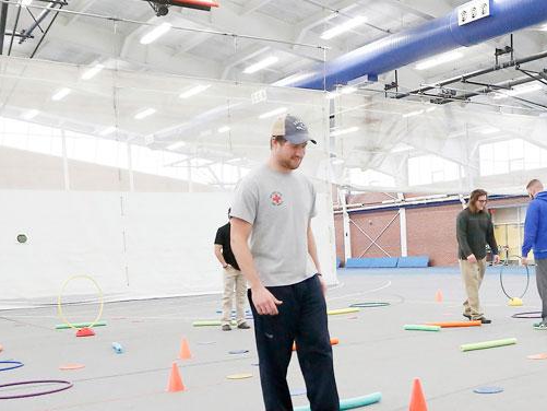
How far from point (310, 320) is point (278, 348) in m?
0.19

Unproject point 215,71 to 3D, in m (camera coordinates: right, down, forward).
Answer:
(-1.50, -3.79, 22.40)

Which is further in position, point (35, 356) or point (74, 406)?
point (35, 356)

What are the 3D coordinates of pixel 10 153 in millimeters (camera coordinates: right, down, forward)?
(-4346, -896, 14564)

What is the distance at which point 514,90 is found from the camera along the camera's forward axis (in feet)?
66.2

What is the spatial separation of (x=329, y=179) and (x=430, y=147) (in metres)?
2.45

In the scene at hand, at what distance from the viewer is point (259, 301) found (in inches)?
135

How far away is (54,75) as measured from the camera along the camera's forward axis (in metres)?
14.4

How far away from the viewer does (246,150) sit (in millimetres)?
15986

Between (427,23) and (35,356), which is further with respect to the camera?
(427,23)

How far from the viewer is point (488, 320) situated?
8.41 m

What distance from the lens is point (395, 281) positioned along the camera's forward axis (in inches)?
797

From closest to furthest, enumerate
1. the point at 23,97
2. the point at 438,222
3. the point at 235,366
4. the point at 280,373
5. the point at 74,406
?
the point at 280,373 → the point at 74,406 → the point at 235,366 → the point at 23,97 → the point at 438,222

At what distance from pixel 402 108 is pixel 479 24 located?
3.67 meters

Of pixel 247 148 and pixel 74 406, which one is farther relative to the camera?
pixel 247 148

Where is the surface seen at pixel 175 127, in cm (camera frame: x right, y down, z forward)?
(-177, -150, 1540)

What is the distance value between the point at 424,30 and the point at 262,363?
39.1ft

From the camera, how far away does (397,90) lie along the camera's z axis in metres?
18.5

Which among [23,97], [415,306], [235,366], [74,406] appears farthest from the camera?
[23,97]

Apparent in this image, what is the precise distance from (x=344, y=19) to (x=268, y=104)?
305 centimetres

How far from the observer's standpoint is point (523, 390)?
14.7 feet

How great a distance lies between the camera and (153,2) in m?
10.3

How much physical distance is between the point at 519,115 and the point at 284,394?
14.6 m
